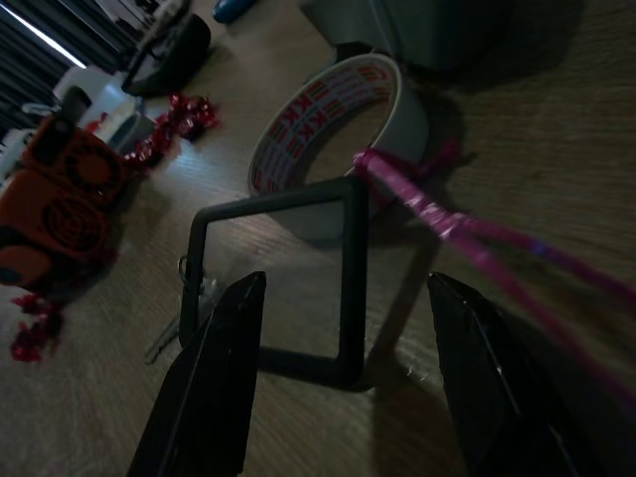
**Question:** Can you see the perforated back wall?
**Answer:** No.

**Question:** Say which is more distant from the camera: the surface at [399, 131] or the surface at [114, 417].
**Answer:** The surface at [114, 417].

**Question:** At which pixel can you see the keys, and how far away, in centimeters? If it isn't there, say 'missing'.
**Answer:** [164, 338], 21 cm

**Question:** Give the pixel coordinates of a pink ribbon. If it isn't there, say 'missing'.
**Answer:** [466, 234]

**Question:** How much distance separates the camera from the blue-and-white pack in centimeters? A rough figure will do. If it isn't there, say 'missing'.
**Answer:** missing

